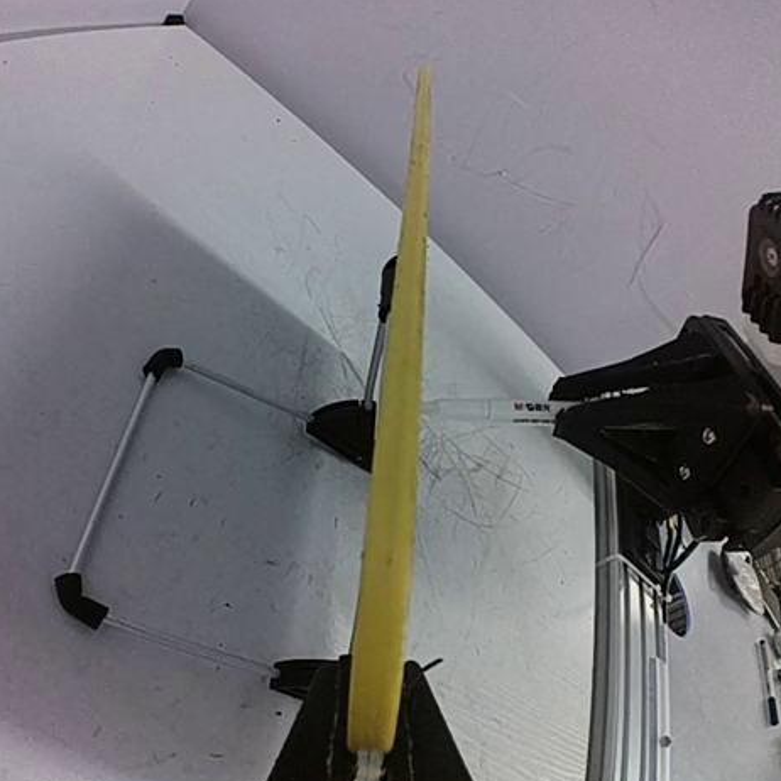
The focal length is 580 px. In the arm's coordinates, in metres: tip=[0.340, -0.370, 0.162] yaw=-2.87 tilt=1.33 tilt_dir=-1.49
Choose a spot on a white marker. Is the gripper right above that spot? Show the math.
White marker: pixel (529, 411)
Where the gripper would land: (127, 754)
Error right in the image ~ 0.082 m
Error up in the image ~ 0.123 m
Image right, in the arm's axes = (cos(yaw), sin(yaw)) = (cos(-2.87), sin(-2.87)) = (-0.963, -0.268)
Image up, in the arm's axes = (-sin(yaw), cos(yaw)) = (0.268, -0.963)
Move = error right * image right + error up * image up = 0.082 * (-0.963, -0.268) + 0.123 * (0.268, -0.963) = (-0.046, -0.140) m
Goal = tip + move = (0.340, -0.370) + (-0.046, -0.140) = (0.294, -0.510) m
Distance to move = sqrt((-0.046)**2 + (-0.140)**2) = 0.147 m
Lined up (within 0.02 m)? 0.147 >= 0.02, so no
